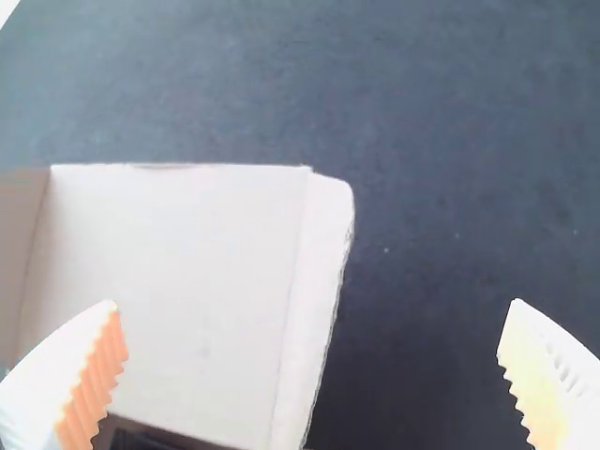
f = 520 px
1. what's the real distance point (567,201) to point (382,385)
In inches, please.
6.9 inches
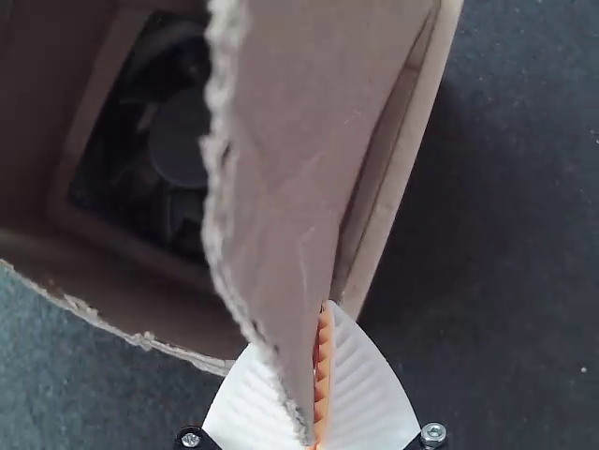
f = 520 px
2. what's the real distance point (184,116) to point (415,232)
In inches, please.
4.1 inches
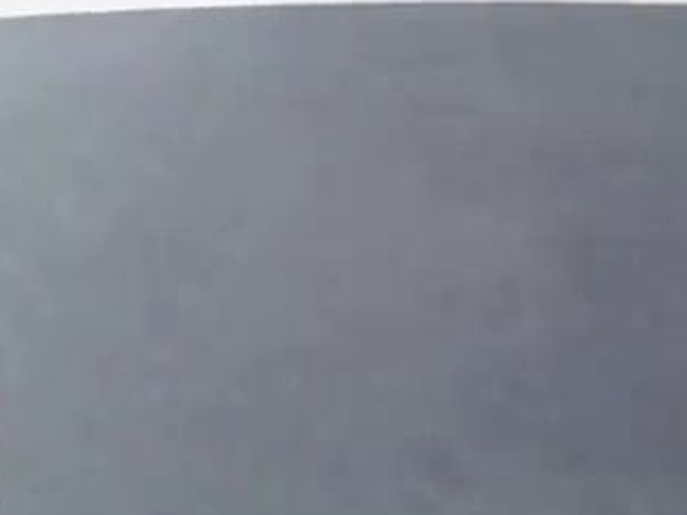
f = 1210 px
3. what's the real distance point (109,198) to point (31,3)
In inches, please.
14.1 inches
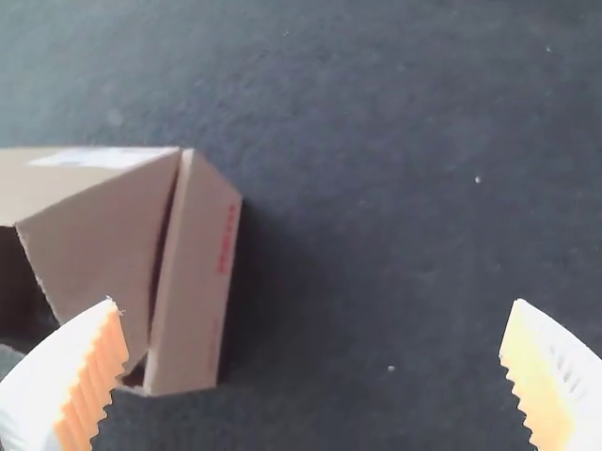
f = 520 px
4. what's the real distance point (390,90) to point (515,64)
In inches, please.
3.8 inches
